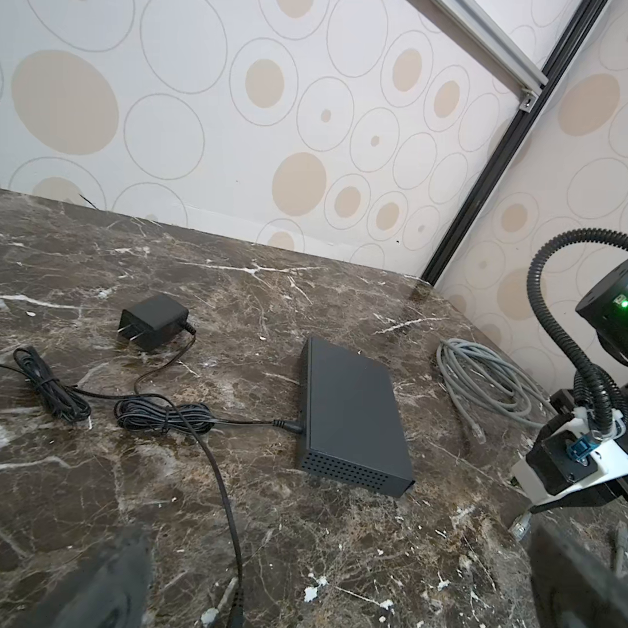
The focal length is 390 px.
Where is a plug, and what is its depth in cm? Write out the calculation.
Location: (154, 318)
Opposite edges: (144, 300), (162, 344)
Size in pixels = √((162 - 144)² + (344 - 300)²) = 48 px
Real size ≈ 4.0 cm
Depth = focal length × real size / size in pixels = 390 × 4.0 / 48 = 32.5 cm
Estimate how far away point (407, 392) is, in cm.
48.6
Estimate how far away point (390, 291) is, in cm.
75.0
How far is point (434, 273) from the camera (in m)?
0.964
